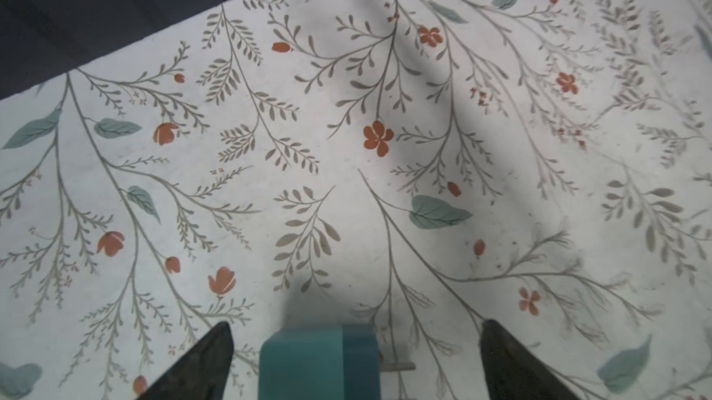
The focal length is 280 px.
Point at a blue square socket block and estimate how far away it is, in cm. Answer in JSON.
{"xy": [318, 365], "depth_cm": 10.5}
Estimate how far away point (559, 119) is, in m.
0.168
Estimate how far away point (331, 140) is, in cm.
15.6
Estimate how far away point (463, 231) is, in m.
0.147
